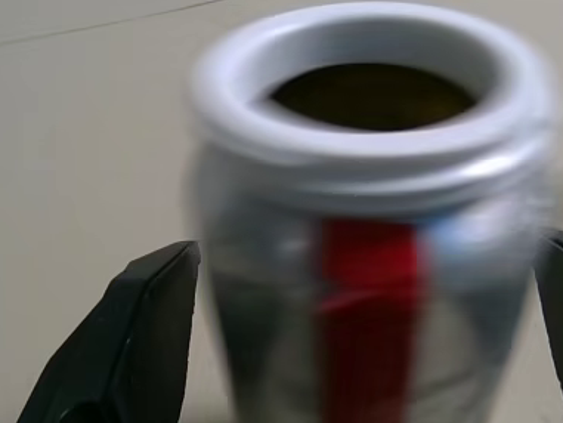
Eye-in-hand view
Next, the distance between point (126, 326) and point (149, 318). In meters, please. I get 0.007 m.
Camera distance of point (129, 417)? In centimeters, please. Roughly 8.3 cm from the viewpoint.
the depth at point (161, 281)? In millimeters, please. The depth is 103 mm.
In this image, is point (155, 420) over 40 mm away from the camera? Yes
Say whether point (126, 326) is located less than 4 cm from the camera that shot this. No
